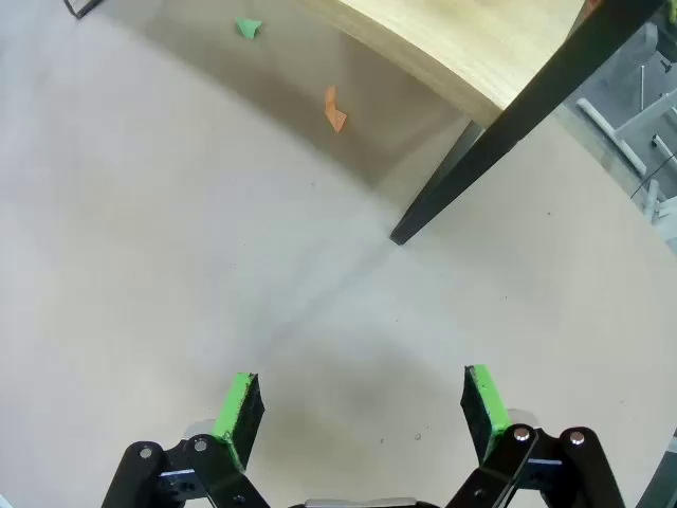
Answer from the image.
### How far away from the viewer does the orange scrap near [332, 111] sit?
28.2 centimetres.

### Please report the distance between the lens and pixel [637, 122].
121.4 centimetres.

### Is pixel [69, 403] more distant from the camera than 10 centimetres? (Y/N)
Y.

